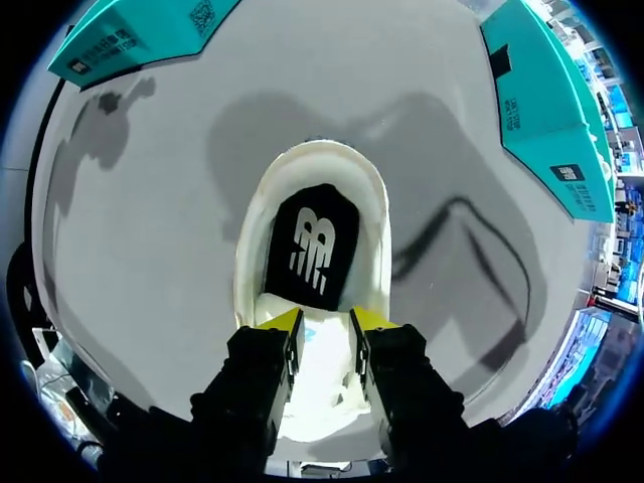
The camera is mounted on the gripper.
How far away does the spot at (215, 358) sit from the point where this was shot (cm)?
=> about 18.8 cm
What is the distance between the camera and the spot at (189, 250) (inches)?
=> about 6.9 in
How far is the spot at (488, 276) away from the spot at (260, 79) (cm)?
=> about 34.4 cm
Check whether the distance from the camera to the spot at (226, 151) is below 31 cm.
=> yes
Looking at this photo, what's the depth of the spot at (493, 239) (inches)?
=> about 8.1 in
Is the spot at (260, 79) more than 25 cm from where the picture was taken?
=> no
